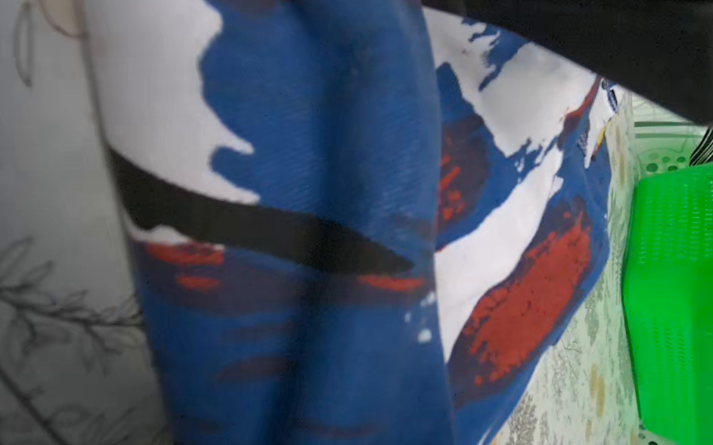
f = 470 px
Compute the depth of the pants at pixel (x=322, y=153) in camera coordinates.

89 mm

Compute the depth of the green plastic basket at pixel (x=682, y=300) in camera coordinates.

490 mm

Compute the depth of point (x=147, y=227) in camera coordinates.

82 mm

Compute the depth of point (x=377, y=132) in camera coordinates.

86 mm

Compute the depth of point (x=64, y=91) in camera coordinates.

79 mm

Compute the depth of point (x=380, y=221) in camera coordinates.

86 mm

